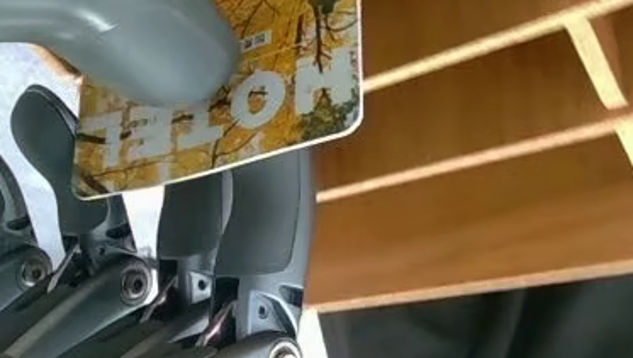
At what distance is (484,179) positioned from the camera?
16.8cm

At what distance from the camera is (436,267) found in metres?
0.17

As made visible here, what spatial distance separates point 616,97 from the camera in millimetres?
127

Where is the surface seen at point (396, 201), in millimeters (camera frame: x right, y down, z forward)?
(19, 6, 180)

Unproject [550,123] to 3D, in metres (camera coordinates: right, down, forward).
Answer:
(0.041, -0.010, 0.136)

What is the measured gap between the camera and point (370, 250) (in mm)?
179

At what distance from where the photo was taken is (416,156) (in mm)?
150

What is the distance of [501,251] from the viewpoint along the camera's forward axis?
0.522 feet

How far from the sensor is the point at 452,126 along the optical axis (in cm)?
14.8

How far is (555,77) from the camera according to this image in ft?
0.46

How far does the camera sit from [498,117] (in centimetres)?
14.3
